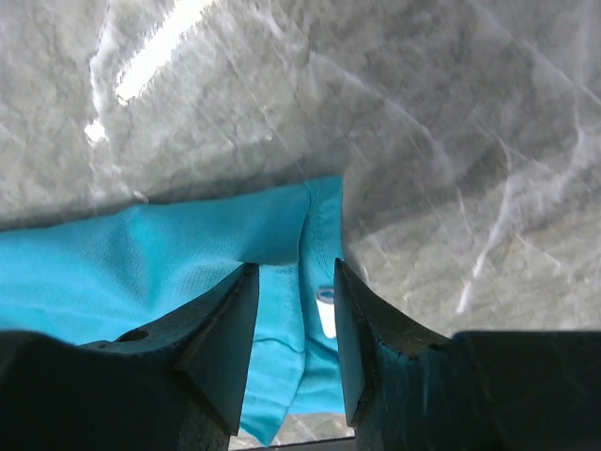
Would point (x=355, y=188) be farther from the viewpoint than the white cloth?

not found

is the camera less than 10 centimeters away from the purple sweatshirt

not in frame

